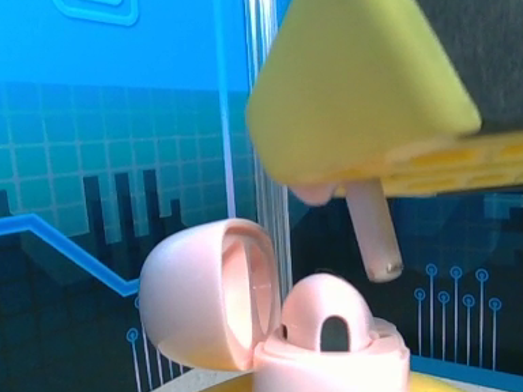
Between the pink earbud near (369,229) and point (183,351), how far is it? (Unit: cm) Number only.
3
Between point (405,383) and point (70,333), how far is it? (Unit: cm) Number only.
64
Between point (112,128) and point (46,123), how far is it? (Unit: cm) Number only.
8
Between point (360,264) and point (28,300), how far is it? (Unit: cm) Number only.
46
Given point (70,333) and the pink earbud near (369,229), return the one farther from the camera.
point (70,333)
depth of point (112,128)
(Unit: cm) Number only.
68
